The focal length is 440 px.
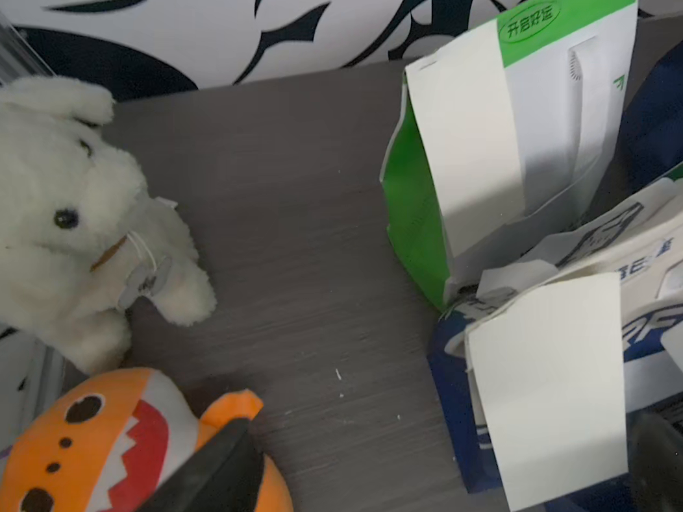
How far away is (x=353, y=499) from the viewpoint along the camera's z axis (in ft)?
1.289

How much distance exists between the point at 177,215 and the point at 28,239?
0.579ft

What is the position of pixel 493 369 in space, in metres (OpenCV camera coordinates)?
(0.065, 0.045, 0.181)

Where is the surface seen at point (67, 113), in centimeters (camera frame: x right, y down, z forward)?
(-20.2, -10.4, 37.3)

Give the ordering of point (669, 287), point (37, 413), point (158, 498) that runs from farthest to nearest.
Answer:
point (37, 413) → point (669, 287) → point (158, 498)

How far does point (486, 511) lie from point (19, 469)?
0.327 meters

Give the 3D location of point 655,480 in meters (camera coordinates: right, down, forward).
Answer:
(0.060, 0.041, 0.079)

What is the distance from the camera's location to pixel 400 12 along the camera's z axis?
533mm

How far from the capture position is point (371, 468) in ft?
1.308

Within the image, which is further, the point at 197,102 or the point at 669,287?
the point at 197,102

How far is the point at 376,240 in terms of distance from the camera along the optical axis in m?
0.479

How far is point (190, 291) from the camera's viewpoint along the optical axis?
0.454 m

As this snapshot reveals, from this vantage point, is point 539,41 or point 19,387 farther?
point 19,387

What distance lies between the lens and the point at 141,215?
39.3 centimetres

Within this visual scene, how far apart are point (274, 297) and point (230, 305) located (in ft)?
0.139

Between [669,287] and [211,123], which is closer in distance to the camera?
[669,287]

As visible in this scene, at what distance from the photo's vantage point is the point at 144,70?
573mm

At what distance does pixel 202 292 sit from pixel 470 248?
270 mm

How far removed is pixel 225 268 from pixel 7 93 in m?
0.218

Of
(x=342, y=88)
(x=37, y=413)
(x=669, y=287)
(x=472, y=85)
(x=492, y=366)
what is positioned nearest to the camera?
(x=492, y=366)

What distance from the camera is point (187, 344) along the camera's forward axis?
472mm

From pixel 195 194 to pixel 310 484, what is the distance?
0.314 metres

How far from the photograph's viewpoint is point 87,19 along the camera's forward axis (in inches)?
20.11
